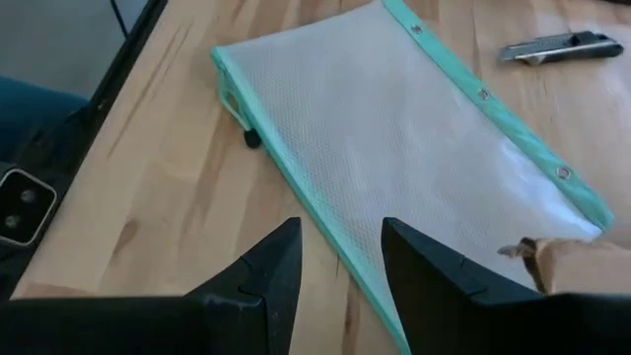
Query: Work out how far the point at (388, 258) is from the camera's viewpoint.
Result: 9.9 centimeters
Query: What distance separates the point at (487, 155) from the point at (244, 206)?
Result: 23.6 centimeters
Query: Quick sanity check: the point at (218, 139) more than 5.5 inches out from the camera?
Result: yes
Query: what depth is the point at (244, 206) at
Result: 26.1 centimeters
